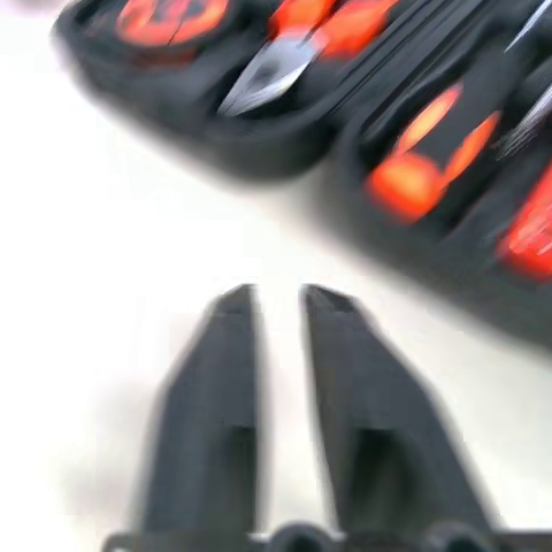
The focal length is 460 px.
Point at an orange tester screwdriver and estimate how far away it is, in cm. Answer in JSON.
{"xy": [451, 132], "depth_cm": 13.7}
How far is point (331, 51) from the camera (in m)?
0.17
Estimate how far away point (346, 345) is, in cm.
7.4
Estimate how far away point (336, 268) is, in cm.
14.3
